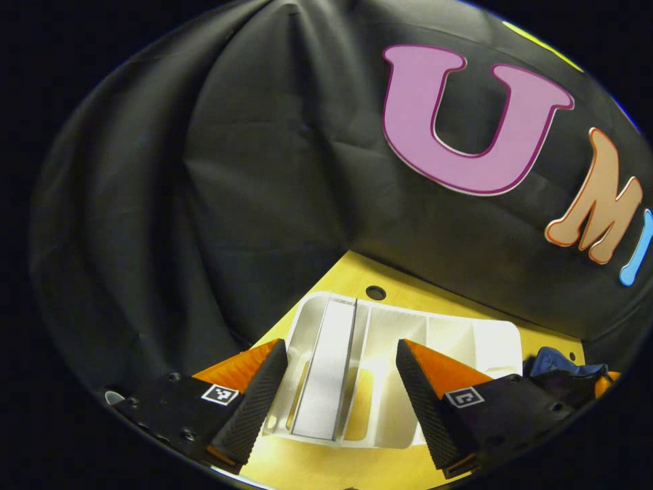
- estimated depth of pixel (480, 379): 7 centimetres
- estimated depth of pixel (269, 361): 11 centimetres
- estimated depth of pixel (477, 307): 53 centimetres
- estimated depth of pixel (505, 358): 20 centimetres
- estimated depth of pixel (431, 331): 26 centimetres
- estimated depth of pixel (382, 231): 53 centimetres
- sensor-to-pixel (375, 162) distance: 41 centimetres
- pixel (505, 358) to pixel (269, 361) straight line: 33 centimetres
